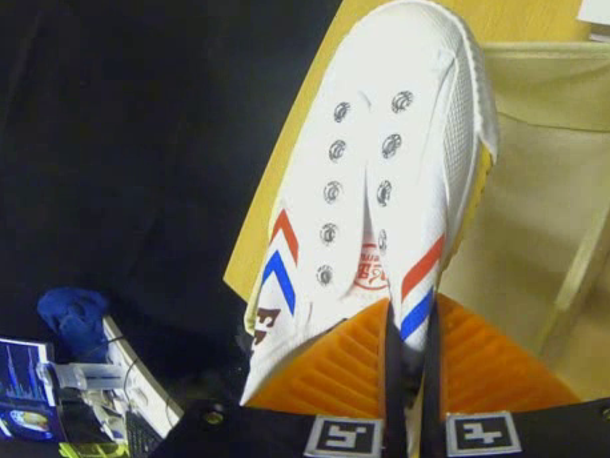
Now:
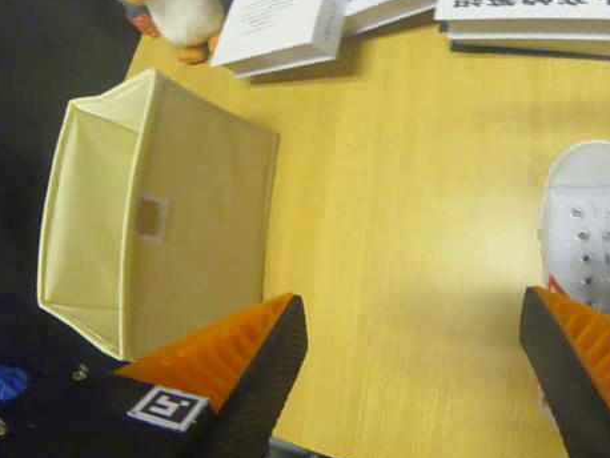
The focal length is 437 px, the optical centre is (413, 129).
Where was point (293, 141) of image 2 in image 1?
out of view
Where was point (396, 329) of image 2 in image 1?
out of view
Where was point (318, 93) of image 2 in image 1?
out of view
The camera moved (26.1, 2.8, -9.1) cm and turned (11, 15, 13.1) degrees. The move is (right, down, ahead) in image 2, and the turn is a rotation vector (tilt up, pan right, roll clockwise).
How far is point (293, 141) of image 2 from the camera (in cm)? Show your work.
Same point in image 1: out of view, so can't triangulate
Depth ~ 45.6 cm
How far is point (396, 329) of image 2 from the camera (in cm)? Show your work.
Same point in image 1: out of view, so can't triangulate
Depth ~ 33.5 cm
